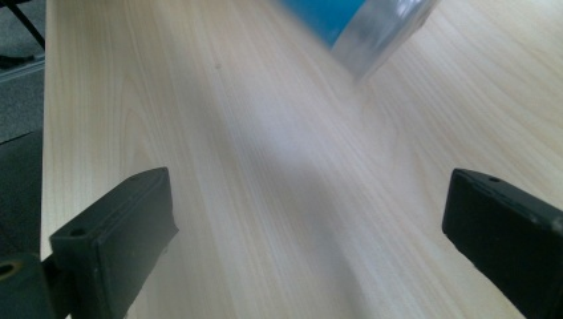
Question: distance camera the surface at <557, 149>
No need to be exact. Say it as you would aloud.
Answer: twenty centimetres

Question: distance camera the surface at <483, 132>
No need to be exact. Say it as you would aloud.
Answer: twenty-one centimetres

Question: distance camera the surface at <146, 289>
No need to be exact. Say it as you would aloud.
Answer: seventeen centimetres

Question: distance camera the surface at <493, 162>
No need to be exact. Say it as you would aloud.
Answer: twenty centimetres

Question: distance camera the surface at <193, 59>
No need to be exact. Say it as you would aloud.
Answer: twenty-six centimetres

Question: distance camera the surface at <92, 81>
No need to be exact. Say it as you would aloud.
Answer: twenty-five centimetres

